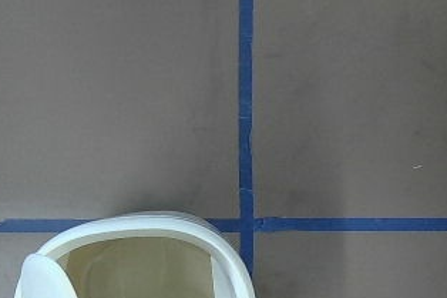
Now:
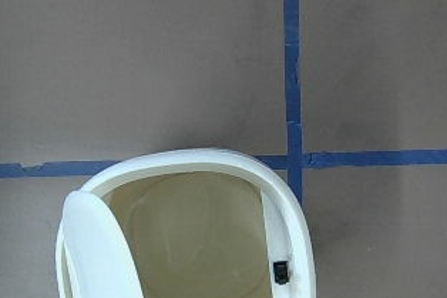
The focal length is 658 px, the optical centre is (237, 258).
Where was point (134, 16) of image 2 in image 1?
[98, 85]
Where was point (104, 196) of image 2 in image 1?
[62, 256]
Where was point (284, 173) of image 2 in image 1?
[236, 236]
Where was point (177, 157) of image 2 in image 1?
[132, 223]
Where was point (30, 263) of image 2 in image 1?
out of view
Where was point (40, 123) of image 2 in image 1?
[3, 181]
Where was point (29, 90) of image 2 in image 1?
out of view
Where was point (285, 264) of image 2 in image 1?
out of view
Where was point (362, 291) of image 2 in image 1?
out of view
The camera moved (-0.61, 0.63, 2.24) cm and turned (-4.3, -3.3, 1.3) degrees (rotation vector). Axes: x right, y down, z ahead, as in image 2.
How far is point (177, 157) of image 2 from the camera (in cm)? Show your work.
In image 1: (132, 223)
Lens distortion: small
With the camera's turn undone = (132, 223) rotated by (4.3, 3.3, -1.3) degrees = (169, 176)
Shift in y = 176 − 157 = 19 px
Pixels from centre = 176 − 258 = -82 px
Depth = (focal length × move down − pixels from centre × move ahead) / shift = (658 × 0.63 − (-82) × 2.24) / 19 = (414.54 − (-183.68)) / 19 = 598.22 / 19 = 31.5 cm
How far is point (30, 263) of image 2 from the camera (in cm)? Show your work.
In image 1: out of view, so can't triangulate
Depth ≈ 47.2 cm
